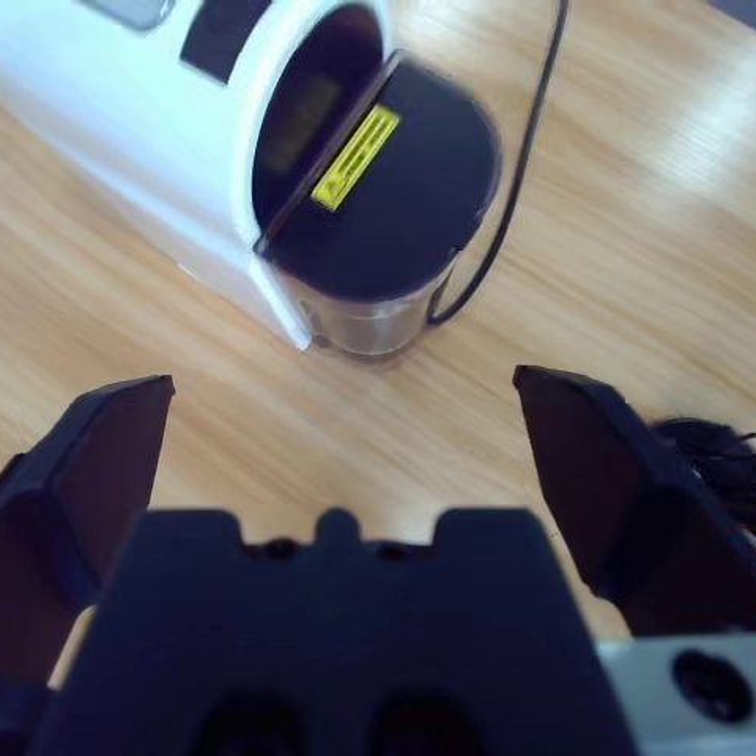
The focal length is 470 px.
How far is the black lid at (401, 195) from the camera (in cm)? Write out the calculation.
Physical size ~ 10.0 cm
Endpoints: (329, 295), (471, 100)
Apparent size = sqrt((471 - 329)**2 + (295 - 100)**2) = 241 px
Depth = focal length * physical size / apparent size = 470 * 10.0 / 241 = 19.5 cm
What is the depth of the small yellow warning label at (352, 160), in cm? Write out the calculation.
Physical size ~ 4.8 cm
Endpoints: (322, 203), (390, 110)
Apparent size = sqrt((390 - 322)**2 + (203 - 110)**2) = 115 px
Depth = focal length * physical size / apparent size = 470 * 4.8 / 115 = 19.6 cm
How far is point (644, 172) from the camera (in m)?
0.356
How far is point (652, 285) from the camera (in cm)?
34.6
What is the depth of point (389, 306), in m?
0.191
